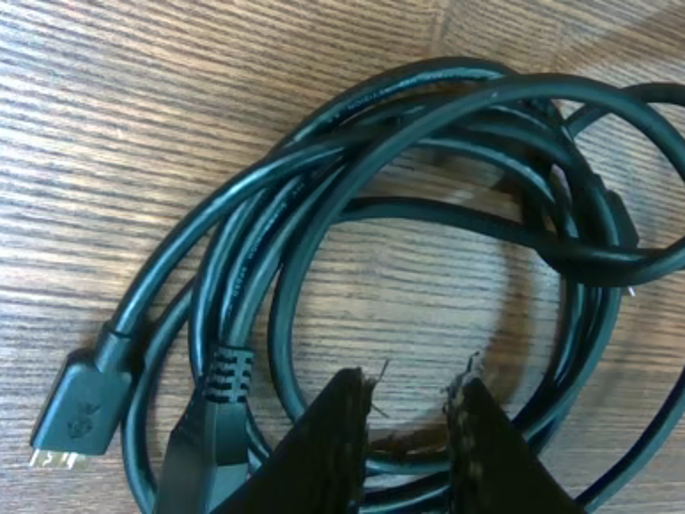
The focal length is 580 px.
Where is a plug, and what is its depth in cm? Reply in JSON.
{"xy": [85, 406], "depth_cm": 12.2}
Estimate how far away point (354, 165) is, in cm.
11.8
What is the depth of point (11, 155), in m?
0.115
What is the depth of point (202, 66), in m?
0.127
